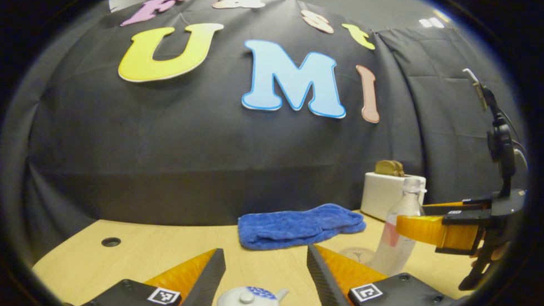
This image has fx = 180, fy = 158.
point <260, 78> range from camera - 531 mm
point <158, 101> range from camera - 425 mm
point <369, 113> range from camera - 700 mm
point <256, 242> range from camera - 356 mm
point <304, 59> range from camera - 595 mm
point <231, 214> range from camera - 489 mm
